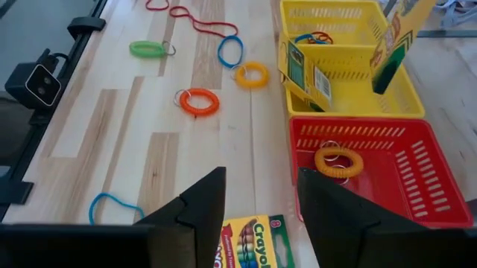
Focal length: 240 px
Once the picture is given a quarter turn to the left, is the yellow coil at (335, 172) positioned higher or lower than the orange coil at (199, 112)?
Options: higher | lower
higher

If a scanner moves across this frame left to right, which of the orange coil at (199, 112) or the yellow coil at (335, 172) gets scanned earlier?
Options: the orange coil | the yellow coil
the orange coil

